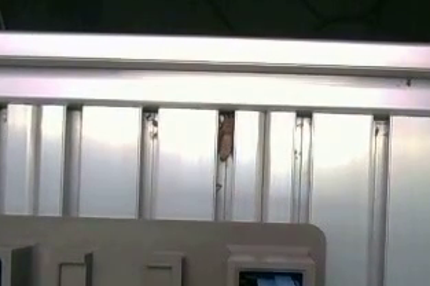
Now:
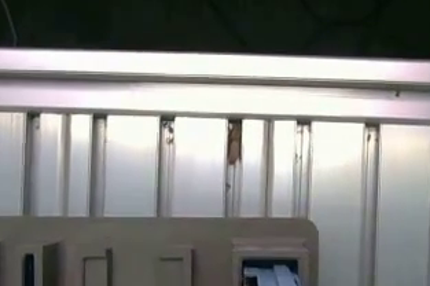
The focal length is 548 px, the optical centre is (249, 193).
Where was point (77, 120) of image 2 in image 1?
[49, 111]
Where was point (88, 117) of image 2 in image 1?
[61, 108]
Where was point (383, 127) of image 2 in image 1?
[394, 119]
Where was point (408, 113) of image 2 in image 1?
[421, 104]
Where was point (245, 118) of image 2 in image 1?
[238, 110]
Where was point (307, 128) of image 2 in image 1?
[307, 121]
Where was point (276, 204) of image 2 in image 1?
[273, 206]
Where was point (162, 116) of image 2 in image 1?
[145, 107]
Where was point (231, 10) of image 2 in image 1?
[228, 5]
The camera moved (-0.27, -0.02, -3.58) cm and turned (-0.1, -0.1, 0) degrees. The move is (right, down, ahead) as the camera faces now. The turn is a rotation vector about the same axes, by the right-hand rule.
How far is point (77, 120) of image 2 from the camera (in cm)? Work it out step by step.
Same point in image 1: (49, 111)
Lens distortion: small
With the camera's turn undone = (49, 111) rotated by (0.1, 0.1, 0) degrees = (50, 110)
Disparity in x = 50 - 77 = -27 px
Pixels from centre = 50 - 249 = -199 px
Depth = (focal length · move right - pixels from centre · move ahead) / disparity = (548 · (-0.27) - (-199) · (-3.58)) / (-27) = (-147.96 - 712.42) / (-27) = -860.38 / (-27) = 31.9 cm
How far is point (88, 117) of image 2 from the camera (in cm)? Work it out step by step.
Same point in image 1: (61, 108)
Lens distortion: small
With the camera's turn undone = (61, 108) rotated by (0.1, 0.1, 0) degrees = (62, 107)
Disparity in x = 62 - 88 = -26 px
Pixels from centre = 62 - 249 = -187 px
Depth = (focal length · move right - pixels from centre · move ahead) / disparity = (548 · (-0.27) - (-187) · (-3.58)) / (-26) = (-147.96 - 669.46) / (-26) = -817.42 / (-26) = 31.4 cm
